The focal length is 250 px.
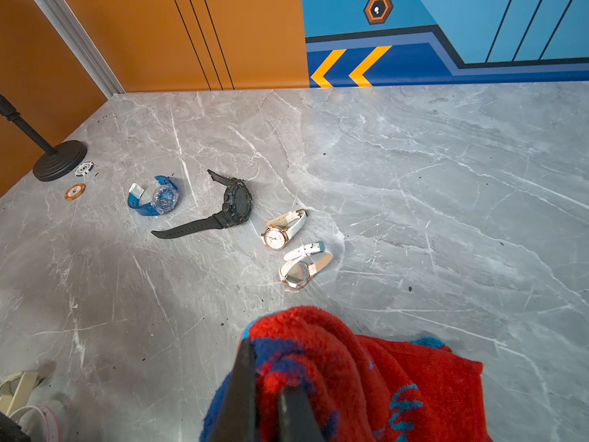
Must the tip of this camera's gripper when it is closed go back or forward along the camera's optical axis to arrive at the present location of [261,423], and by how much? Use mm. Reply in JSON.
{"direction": "back", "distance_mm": 33}

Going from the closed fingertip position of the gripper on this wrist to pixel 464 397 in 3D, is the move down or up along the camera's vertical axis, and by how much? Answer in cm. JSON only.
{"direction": "down", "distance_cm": 8.1}

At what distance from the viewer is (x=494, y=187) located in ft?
1.074

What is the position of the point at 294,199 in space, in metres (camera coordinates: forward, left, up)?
(0.367, 0.001, 0.030)

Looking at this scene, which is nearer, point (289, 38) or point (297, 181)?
point (297, 181)

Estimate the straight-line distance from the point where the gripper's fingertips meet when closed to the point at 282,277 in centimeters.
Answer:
19.2

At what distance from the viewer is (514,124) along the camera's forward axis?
0.381m

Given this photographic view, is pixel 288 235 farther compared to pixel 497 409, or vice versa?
pixel 288 235

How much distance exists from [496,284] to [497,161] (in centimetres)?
17.3

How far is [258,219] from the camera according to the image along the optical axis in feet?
1.168

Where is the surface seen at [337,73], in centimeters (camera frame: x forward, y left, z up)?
(52.9, -9.0, 29.4)

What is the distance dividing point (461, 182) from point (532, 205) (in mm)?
74

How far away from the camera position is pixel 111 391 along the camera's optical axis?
0.259 meters

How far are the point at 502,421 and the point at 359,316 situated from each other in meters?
0.124

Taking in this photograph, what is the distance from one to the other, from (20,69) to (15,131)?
138mm

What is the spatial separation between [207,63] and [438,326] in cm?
67.2

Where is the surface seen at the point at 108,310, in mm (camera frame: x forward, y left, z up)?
(312, 245, -110)

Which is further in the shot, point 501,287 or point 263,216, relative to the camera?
point 263,216

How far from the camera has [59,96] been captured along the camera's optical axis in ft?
1.978

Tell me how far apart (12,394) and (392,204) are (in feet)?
1.600

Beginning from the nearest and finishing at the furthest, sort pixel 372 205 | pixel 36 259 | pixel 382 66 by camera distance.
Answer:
pixel 372 205
pixel 36 259
pixel 382 66

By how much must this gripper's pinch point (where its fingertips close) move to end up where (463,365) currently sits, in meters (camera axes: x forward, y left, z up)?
(0.123, -0.146, -0.063)

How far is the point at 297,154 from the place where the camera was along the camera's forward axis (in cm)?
41.9

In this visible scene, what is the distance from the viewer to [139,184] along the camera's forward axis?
445 mm

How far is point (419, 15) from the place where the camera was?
0.424 meters

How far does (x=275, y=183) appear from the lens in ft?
1.283

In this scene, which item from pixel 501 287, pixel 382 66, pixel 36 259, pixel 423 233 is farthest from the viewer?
pixel 382 66
